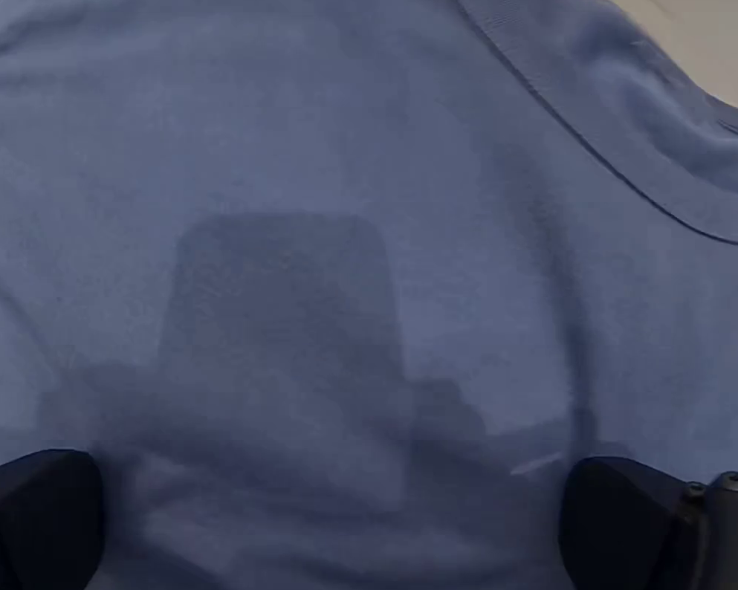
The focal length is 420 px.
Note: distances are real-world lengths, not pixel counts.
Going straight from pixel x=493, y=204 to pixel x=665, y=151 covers 3 inches.
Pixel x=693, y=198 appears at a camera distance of 4 inches.
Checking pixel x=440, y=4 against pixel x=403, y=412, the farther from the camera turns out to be pixel x=440, y=4.
